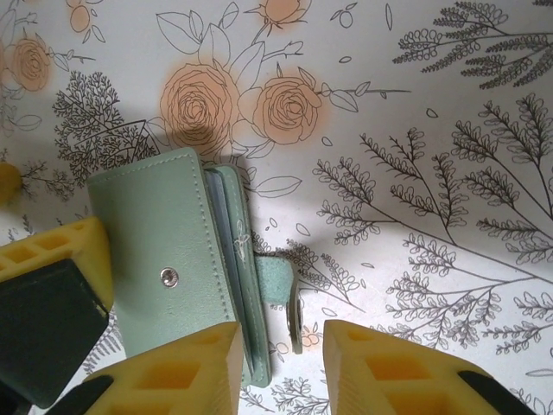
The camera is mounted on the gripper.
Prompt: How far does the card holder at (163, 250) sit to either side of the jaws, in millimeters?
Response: 50 millimeters to the left

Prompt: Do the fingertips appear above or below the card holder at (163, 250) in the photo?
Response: below

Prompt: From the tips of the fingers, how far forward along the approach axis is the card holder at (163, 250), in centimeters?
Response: about 5.3 centimeters

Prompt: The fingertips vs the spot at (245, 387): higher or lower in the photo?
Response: higher

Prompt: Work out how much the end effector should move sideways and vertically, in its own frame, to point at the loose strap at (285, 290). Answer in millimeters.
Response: 2 millimeters to the right, then 23 millimeters down

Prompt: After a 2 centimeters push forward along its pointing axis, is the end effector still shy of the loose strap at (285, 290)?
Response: yes

